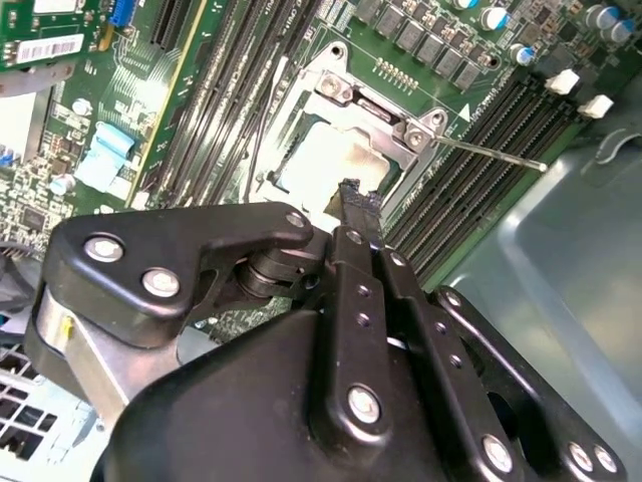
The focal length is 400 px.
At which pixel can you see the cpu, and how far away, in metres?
[321, 161], 0.191 metres

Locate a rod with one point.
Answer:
(492, 155)

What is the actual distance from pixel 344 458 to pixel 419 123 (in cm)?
15.8

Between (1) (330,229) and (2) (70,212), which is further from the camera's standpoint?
(2) (70,212)

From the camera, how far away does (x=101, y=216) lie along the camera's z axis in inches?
3.08

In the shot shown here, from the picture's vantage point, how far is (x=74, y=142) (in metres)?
0.198

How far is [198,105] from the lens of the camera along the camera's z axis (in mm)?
184

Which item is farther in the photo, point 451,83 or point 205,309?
point 451,83

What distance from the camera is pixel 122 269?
0.069 m

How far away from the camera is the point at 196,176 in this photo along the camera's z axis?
0.203 metres

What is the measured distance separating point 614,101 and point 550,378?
0.423 feet

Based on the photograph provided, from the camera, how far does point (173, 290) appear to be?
71mm

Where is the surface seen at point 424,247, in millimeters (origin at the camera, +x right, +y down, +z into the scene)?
(59, 5, 222)

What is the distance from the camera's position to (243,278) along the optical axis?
108 millimetres

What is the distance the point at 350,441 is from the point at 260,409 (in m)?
0.015

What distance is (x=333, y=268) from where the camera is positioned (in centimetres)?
10.1

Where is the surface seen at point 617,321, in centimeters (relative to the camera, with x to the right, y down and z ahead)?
(10.3, 2.9, 13.6)

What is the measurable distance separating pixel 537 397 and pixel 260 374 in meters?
0.066

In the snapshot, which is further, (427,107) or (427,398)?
(427,107)
